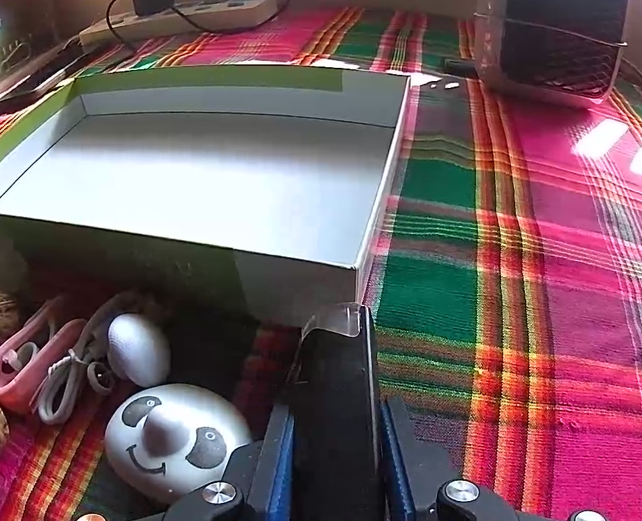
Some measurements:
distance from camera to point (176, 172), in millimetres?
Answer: About 217 millimetres.
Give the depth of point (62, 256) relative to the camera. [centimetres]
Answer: About 16.0 centimetres.
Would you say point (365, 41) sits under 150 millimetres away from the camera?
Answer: Nope.
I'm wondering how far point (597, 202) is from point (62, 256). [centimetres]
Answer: About 26.7 centimetres.
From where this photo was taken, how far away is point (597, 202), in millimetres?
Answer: About 198 millimetres.
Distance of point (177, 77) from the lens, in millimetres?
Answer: About 247 millimetres.
